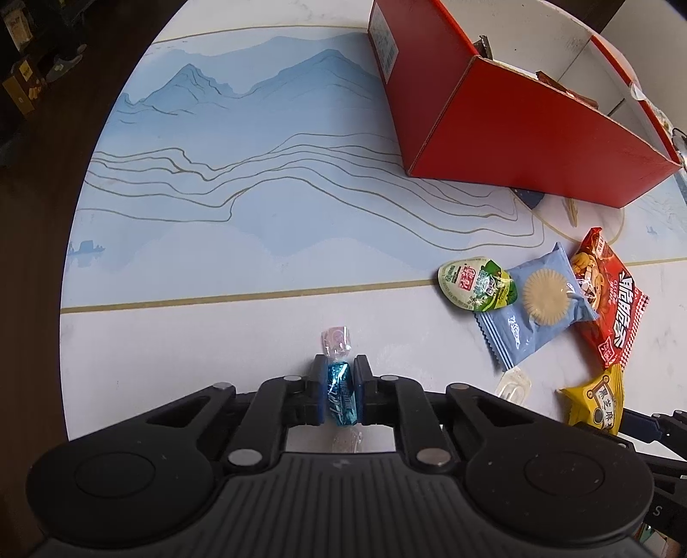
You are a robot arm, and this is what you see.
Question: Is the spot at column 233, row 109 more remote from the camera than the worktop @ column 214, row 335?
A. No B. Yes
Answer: B

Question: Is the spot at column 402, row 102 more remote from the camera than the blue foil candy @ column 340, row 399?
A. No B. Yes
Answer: B

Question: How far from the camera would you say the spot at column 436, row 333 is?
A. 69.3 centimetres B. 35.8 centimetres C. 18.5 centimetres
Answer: C

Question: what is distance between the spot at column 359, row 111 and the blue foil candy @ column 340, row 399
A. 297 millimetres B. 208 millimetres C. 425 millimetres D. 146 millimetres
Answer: B

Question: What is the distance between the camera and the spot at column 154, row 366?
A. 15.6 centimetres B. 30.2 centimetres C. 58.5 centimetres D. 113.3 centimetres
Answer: A

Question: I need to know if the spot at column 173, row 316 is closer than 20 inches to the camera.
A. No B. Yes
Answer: B

